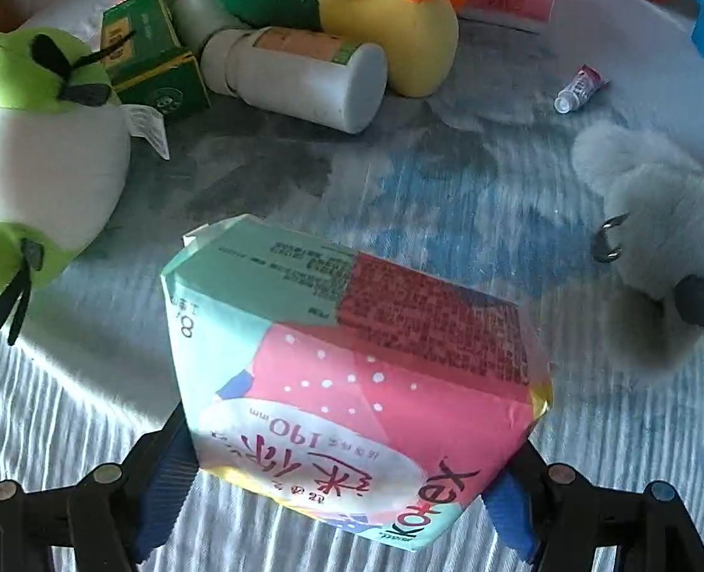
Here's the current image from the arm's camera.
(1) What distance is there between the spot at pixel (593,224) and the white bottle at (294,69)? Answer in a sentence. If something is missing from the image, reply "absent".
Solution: It comes to 6.9 inches.
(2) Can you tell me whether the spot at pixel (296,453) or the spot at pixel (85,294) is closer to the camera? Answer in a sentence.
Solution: The spot at pixel (296,453) is the nearer one.
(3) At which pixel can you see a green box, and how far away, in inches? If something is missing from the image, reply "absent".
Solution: (143,50), 6.9 inches
